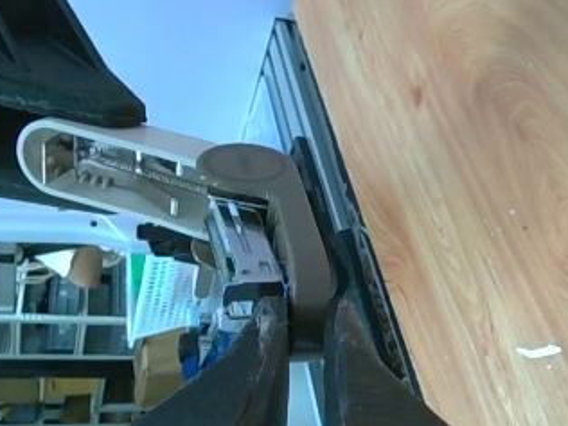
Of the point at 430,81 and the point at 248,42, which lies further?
the point at 248,42

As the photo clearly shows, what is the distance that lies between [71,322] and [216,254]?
3951mm

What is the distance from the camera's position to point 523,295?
34.2 cm

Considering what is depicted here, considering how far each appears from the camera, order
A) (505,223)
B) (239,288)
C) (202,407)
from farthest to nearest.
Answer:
(505,223) → (239,288) → (202,407)

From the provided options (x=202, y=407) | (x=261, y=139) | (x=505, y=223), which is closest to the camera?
(x=202, y=407)

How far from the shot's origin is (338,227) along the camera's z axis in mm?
598

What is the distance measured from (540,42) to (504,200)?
8.3cm

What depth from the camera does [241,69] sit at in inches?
34.98

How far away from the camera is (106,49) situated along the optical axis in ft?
2.764

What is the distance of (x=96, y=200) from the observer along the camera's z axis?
20.2 cm

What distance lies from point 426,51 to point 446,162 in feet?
0.284

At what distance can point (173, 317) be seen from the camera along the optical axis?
1124 millimetres

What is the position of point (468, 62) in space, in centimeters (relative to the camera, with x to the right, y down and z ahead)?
(11.1, -9.0, 41.3)

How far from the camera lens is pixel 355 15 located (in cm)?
60.0

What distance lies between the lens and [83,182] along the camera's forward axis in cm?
20.5

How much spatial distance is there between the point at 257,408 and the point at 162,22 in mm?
792

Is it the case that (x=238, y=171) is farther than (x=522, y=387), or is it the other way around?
(x=522, y=387)

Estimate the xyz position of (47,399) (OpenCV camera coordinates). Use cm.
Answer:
(-136.8, 109.0, 416.8)

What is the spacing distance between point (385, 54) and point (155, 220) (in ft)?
1.219

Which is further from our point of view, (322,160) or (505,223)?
(322,160)

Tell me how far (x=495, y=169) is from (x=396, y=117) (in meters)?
0.139

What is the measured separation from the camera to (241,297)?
0.149 m

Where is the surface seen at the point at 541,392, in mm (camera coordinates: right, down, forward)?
(123, 85, 322)
